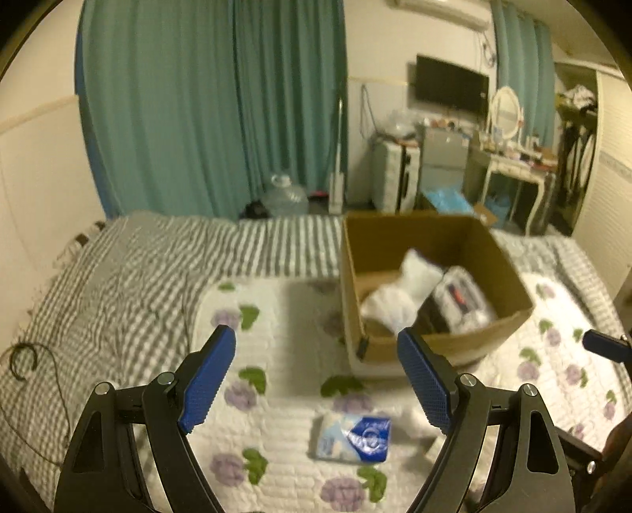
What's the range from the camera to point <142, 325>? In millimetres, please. 292 millimetres.
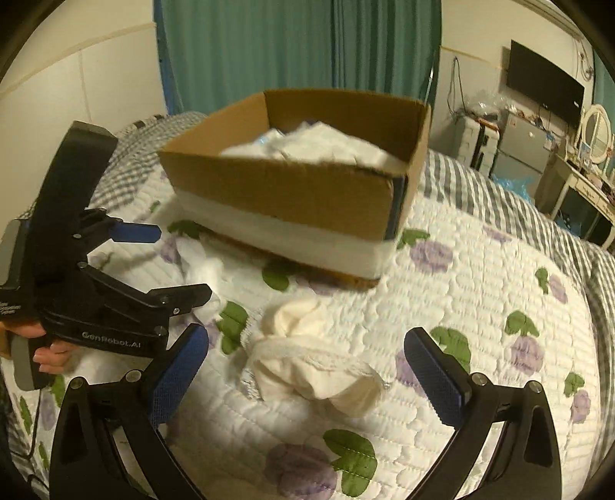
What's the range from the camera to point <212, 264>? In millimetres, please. 201 millimetres.
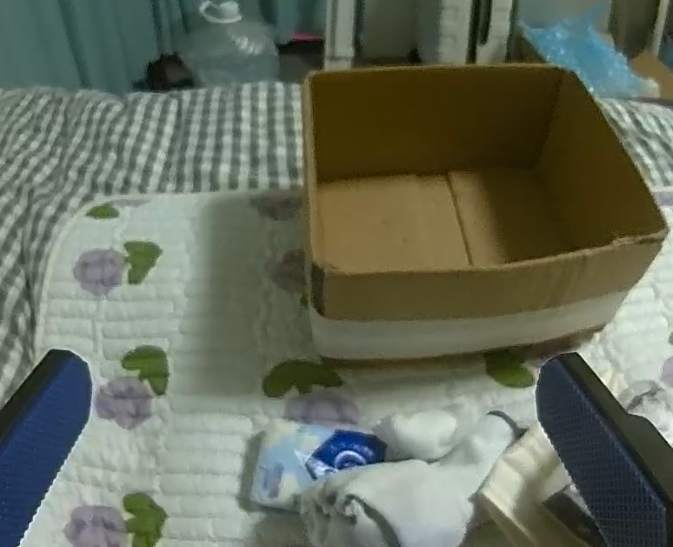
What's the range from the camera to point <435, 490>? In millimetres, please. 244 millimetres.
